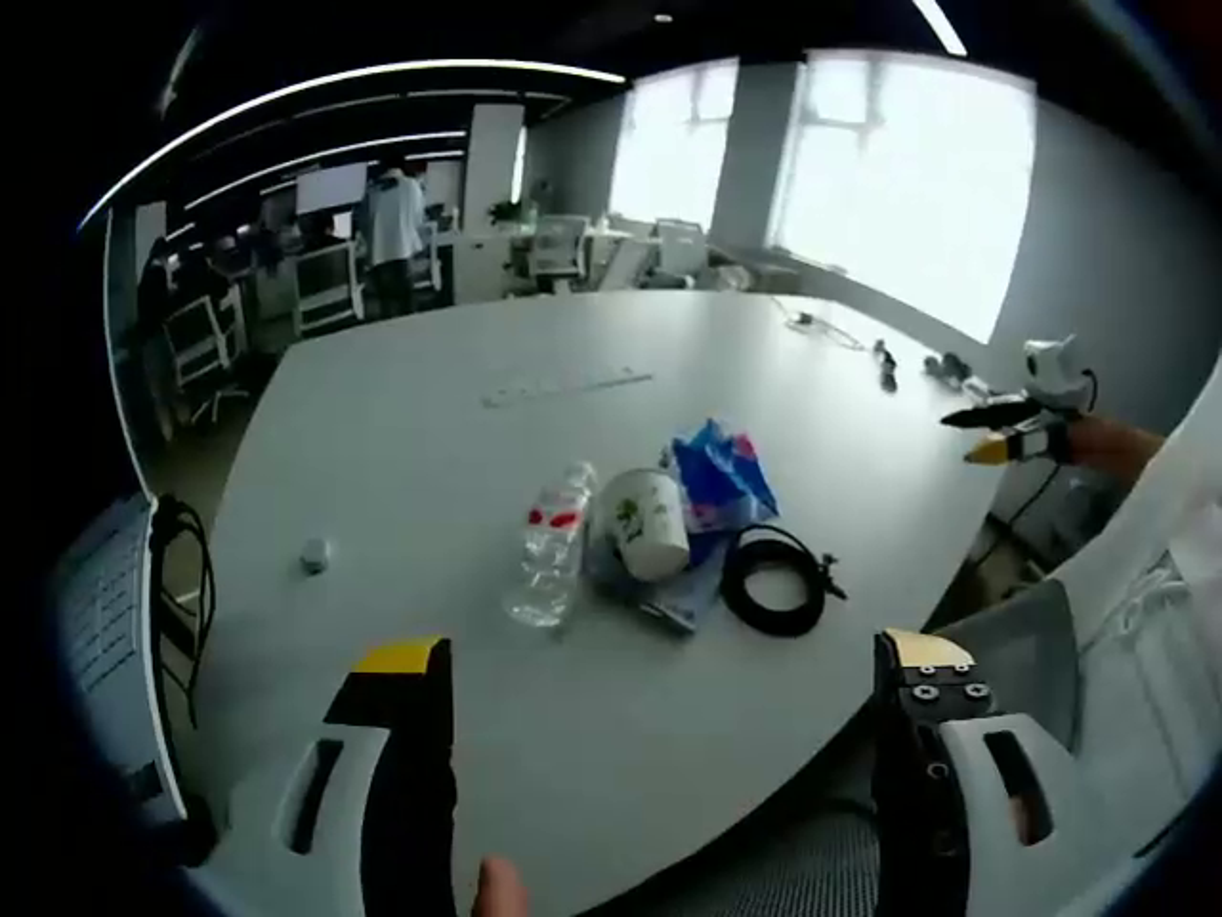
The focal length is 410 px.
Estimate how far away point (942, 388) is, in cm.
104.2
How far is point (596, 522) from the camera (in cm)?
38.3
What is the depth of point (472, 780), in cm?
19.2
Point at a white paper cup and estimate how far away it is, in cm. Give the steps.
Location: (642, 507)
Edges: (634, 470), (655, 578)
Span in pixels = sqrt((655 - 634)^2 + (578 - 470)^2) = 110 px
Actual span: about 9.6 cm
Depth = focal length * actual span / span in pixels = 410 * 9.6 / 110 = 35.8 cm
